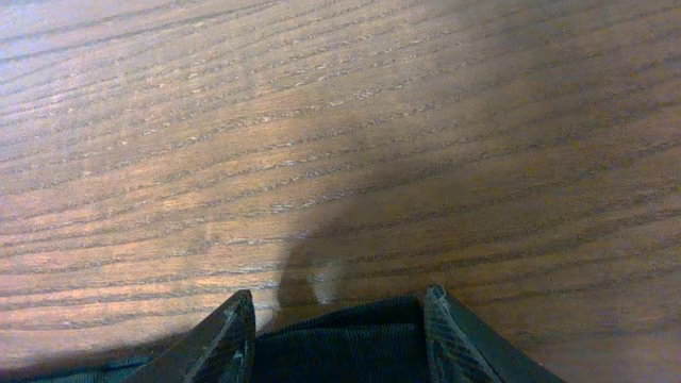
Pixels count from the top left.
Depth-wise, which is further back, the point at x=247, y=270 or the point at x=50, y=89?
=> The point at x=50, y=89 is more distant.
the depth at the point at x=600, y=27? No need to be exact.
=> Somewhere near 10 cm.
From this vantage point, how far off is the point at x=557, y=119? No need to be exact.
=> Estimated at 10 cm.
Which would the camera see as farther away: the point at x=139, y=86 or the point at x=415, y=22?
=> Looks like the point at x=139, y=86.
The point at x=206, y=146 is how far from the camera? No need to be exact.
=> Depth: 13 cm.
